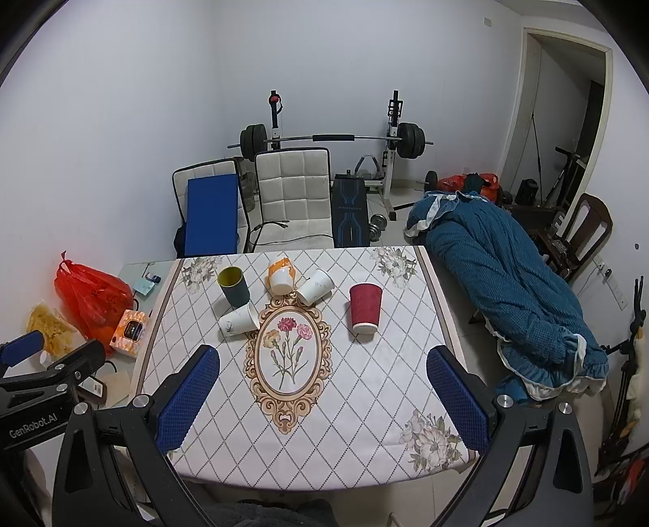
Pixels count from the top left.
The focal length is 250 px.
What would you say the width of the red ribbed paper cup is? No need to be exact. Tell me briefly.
Looks like 76 mm.
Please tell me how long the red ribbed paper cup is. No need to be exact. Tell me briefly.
It's about 130 mm long.
